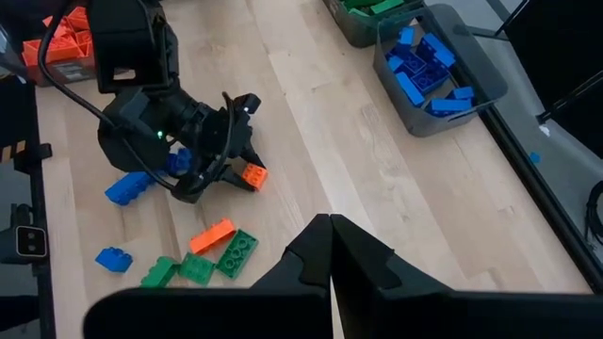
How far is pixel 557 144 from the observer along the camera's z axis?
4.558ft

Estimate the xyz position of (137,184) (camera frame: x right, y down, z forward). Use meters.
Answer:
(-0.250, 0.018, 0.457)

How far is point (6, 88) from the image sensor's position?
54.5 centimetres

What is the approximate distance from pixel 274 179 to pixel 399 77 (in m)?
0.27

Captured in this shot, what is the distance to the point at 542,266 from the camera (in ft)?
1.44

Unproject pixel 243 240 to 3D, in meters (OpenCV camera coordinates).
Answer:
(-0.085, 0.098, 0.436)

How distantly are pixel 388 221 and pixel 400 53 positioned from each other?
288mm

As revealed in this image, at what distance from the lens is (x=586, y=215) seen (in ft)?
4.16

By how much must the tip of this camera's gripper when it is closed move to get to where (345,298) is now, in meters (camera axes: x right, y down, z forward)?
(0.001, 0.016, -0.026)

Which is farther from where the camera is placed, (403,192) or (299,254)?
(403,192)

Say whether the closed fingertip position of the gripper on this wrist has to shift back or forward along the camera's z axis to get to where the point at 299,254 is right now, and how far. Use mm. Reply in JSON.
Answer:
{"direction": "back", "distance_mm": 37}

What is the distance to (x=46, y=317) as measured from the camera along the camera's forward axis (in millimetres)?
421

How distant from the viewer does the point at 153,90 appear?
0.33m

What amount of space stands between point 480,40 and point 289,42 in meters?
1.48

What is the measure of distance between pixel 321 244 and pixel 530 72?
1.85 meters

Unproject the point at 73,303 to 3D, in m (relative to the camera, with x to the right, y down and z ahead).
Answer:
(-0.324, 0.186, 0.427)

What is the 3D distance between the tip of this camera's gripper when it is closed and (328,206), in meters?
0.37

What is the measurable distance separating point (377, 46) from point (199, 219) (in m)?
0.41

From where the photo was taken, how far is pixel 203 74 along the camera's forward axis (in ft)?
1.83

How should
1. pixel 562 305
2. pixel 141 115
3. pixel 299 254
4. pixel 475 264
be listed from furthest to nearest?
pixel 475 264
pixel 141 115
pixel 299 254
pixel 562 305

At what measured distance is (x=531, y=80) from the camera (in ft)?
4.85

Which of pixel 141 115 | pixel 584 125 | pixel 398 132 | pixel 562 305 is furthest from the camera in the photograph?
pixel 584 125

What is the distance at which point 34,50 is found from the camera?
0.50 metres

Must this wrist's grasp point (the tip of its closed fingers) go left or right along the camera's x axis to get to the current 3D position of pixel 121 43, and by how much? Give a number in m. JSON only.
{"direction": "left", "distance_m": 0.198}

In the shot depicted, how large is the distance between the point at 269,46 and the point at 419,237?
0.43m

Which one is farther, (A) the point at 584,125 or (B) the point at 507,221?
(A) the point at 584,125

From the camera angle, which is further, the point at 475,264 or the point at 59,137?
the point at 59,137
